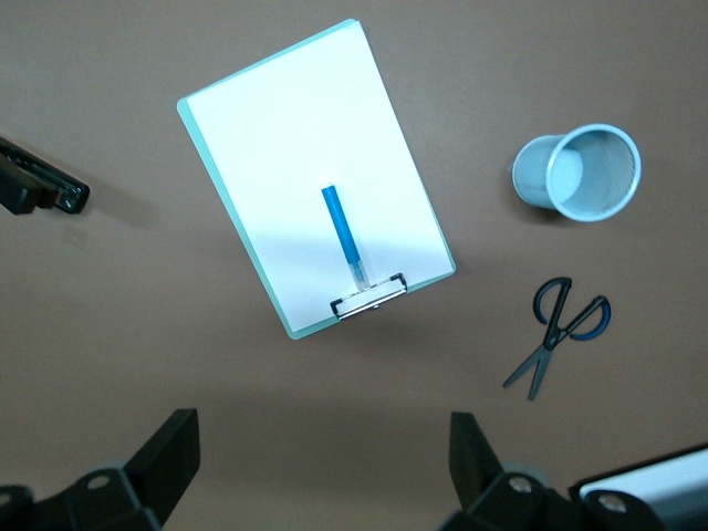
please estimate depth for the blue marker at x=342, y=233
49.7cm
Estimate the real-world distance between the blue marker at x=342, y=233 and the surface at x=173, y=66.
26.4cm
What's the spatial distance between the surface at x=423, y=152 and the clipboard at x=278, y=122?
16.8cm
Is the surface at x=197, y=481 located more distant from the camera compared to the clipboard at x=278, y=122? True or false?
true
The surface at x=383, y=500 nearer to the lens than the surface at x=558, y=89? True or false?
false
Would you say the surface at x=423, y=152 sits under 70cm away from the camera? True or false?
true
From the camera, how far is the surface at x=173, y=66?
47.3cm
